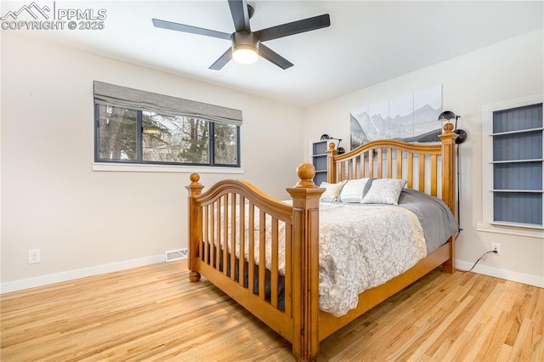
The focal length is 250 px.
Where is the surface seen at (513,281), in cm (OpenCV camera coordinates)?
(232, 97, 236)

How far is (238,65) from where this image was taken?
9.46 ft

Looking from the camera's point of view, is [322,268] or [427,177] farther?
[427,177]

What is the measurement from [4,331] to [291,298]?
193cm

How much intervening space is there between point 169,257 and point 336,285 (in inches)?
96.3

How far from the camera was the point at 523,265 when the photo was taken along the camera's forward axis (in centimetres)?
233

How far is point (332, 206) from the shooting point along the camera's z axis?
2.56 metres

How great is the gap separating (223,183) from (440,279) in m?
2.31

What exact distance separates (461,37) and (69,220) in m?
4.29

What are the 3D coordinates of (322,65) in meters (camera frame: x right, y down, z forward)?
(0.60, -1.37, 2.92)

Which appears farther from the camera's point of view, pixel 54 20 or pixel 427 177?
pixel 427 177

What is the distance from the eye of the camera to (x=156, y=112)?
303cm

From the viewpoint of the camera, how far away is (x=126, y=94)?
2.79m

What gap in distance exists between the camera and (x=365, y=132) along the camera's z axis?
357 cm

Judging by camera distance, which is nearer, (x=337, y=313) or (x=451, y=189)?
(x=337, y=313)

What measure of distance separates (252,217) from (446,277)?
7.27ft

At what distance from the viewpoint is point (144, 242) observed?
293 cm

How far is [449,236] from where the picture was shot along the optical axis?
7.98ft

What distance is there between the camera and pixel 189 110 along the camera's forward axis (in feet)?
10.7

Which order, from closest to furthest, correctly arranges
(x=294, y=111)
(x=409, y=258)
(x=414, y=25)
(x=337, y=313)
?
(x=337, y=313) → (x=409, y=258) → (x=414, y=25) → (x=294, y=111)

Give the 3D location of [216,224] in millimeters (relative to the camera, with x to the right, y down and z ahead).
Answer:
(-497, 391, 2191)

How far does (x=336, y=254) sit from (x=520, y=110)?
2576 mm

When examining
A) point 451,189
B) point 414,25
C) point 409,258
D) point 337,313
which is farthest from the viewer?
point 451,189
